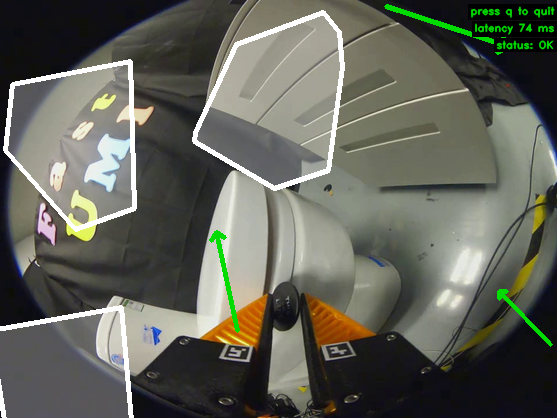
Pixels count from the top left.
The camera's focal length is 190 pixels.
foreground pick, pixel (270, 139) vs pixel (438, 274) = pixel (438, 274)
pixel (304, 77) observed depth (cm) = 21
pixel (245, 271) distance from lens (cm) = 15
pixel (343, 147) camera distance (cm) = 38
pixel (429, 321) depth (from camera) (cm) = 26
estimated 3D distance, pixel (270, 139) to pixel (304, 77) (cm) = 94
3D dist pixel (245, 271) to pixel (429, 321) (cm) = 47
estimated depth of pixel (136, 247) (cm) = 80
